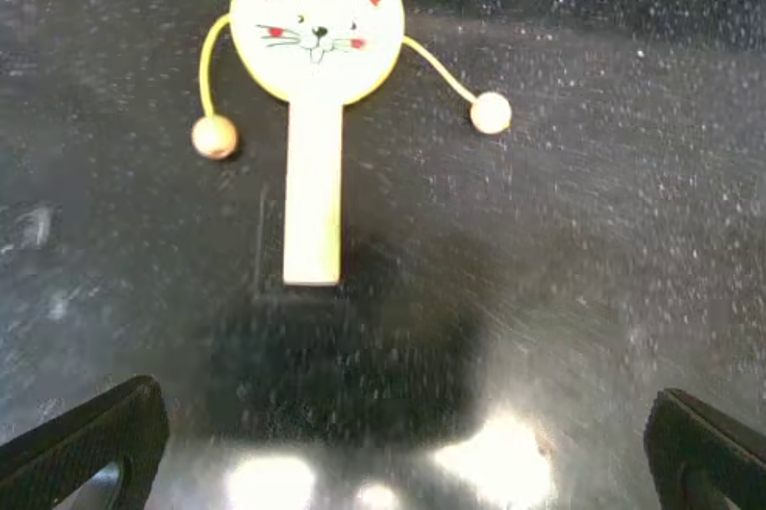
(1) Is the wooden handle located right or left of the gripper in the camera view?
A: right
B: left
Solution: B
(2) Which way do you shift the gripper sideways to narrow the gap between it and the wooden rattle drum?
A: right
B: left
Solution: B
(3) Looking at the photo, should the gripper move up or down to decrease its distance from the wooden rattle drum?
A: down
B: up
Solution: B
